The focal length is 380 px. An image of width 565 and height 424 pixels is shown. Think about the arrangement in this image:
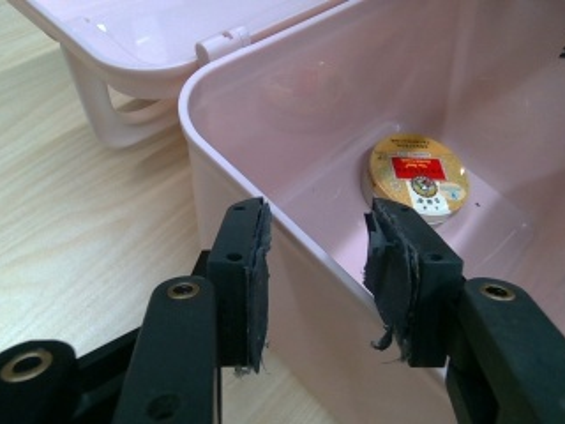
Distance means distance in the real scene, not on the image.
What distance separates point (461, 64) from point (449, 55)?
0.011m

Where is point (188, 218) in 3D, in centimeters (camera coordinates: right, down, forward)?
(-6.0, 0.4, 24.5)

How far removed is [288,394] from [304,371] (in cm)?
2.1

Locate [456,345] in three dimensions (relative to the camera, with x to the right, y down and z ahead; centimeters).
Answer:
(3.4, 2.6, 7.4)

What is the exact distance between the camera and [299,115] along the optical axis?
0.220m

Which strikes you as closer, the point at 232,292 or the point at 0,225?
the point at 232,292

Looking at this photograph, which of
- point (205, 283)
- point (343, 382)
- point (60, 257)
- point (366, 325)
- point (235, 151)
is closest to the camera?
point (205, 283)

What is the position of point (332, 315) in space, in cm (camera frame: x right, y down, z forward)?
(1.6, 3.2, 11.9)

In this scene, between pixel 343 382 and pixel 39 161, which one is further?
pixel 39 161

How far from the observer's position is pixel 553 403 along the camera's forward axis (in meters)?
0.048

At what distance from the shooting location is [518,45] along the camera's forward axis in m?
0.232

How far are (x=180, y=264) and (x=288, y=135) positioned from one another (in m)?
0.099

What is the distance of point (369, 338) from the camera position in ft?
0.333

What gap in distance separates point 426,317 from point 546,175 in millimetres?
240

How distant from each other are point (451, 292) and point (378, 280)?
0.020 metres

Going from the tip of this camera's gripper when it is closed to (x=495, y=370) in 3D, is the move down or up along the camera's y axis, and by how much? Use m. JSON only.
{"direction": "down", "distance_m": 0.017}

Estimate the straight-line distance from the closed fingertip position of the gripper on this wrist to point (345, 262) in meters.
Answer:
0.132

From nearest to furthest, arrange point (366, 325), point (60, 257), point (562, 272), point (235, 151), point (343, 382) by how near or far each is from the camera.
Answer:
point (366, 325), point (343, 382), point (235, 151), point (60, 257), point (562, 272)

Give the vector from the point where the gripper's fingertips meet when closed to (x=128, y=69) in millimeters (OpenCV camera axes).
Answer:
(-75, -67, 47)

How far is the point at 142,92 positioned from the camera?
0.560 ft

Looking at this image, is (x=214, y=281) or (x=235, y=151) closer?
(x=214, y=281)

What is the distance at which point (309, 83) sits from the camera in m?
0.208

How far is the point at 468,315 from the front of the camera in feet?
0.224

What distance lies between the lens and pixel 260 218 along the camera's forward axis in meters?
0.095

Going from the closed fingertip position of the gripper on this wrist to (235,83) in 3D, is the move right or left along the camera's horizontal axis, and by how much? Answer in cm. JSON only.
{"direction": "left", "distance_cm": 3.2}

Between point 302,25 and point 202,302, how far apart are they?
154 millimetres

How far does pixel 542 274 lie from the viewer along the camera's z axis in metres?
0.253
